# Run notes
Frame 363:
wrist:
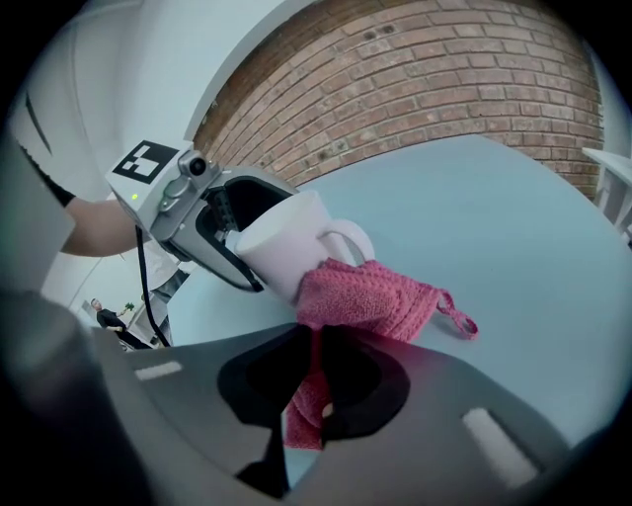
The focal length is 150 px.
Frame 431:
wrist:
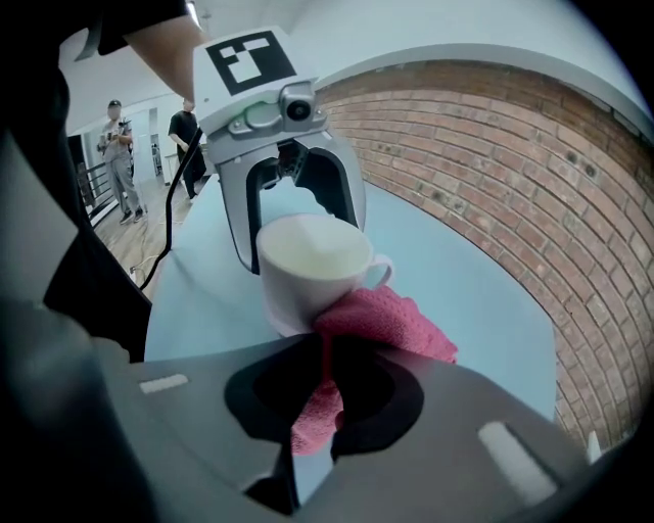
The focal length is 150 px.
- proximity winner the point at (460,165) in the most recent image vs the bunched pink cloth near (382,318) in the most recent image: the bunched pink cloth near (382,318) in the most recent image
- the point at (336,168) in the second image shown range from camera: 4.8 inches
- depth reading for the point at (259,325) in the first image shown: 6.2 inches
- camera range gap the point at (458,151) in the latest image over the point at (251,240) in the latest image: 11.3 inches
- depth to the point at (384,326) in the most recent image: 3.5 inches
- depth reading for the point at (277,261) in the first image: 3.5 inches
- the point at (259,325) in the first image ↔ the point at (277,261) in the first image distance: 4.5 inches
